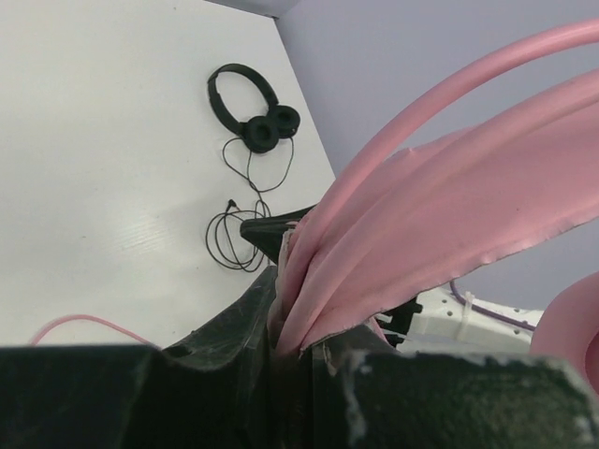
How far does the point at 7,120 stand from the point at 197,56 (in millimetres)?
352

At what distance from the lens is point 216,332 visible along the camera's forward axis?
0.281 feet

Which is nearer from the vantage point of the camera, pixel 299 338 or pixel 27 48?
pixel 299 338

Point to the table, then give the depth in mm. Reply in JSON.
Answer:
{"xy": [51, 139], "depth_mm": 509}

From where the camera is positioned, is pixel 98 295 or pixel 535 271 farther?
pixel 535 271

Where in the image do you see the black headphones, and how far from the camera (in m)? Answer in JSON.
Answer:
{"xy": [261, 131], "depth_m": 0.771}

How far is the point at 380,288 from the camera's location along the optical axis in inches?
3.24

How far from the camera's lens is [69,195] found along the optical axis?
0.507 metres

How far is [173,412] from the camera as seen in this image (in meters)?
0.045

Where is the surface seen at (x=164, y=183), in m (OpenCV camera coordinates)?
(-0.201, -0.061, 0.612)

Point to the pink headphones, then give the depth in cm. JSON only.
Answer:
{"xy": [518, 178], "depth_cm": 7.7}

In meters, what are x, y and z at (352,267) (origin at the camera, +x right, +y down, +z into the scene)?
(0.011, 0.009, 0.085)

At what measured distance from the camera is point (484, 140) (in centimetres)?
8.0

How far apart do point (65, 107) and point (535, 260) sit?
839mm

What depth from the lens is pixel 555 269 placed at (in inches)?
30.03

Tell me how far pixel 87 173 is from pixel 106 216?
6.0 cm

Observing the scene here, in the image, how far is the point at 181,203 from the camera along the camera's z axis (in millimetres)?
624

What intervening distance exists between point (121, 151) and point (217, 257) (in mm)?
209

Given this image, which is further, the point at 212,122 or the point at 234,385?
the point at 212,122

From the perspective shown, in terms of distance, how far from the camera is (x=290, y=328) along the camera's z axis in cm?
8.9
